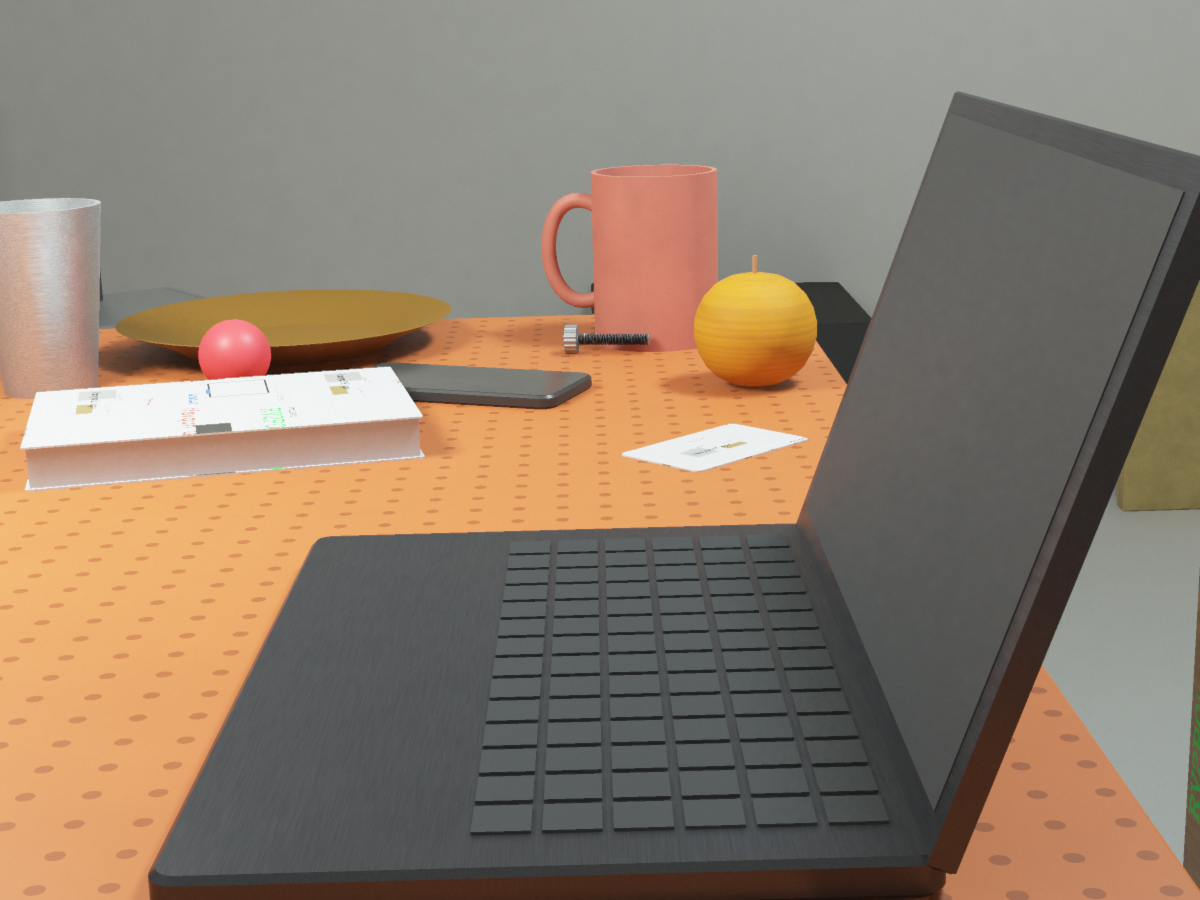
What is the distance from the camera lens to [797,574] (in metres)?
0.686

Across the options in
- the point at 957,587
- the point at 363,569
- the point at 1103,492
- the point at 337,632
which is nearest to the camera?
the point at 1103,492

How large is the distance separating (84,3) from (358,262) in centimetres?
85.8

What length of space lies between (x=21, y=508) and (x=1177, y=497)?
347.5cm

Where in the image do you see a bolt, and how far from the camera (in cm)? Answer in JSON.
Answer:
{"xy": [599, 339], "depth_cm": 117.8}

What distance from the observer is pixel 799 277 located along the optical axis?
160.94 inches

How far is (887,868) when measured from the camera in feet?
1.521

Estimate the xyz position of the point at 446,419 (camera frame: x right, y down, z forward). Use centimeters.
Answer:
(-8.5, -1.7, 101.1)

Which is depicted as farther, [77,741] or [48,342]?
[48,342]

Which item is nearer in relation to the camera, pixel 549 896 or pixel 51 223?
pixel 549 896

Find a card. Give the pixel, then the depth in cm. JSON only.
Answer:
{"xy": [714, 447], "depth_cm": 92.9}

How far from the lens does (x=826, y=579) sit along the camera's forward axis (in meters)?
0.672

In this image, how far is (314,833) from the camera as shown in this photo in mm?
486

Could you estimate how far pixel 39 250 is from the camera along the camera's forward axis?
1.064 meters

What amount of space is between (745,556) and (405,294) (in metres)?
0.643

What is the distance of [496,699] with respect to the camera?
0.575 metres

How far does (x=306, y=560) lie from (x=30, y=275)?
1.417ft

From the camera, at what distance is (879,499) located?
0.628 meters

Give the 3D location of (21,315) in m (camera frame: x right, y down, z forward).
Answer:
(-0.341, -0.079, 1.075)
